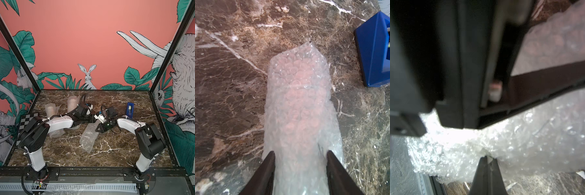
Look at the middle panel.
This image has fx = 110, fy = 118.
Operator: depth from camera for the spot at (300, 177)
Answer in inches.
Robot: Roughly 3.3 in.
Operator: Which one is more distant from the lens: the spot at (205, 176) or the spot at (351, 99)?
Robot: The spot at (351, 99).
Operator: i need the depth for the spot at (304, 163)
Answer in inches.
Robot: Roughly 3.5 in.
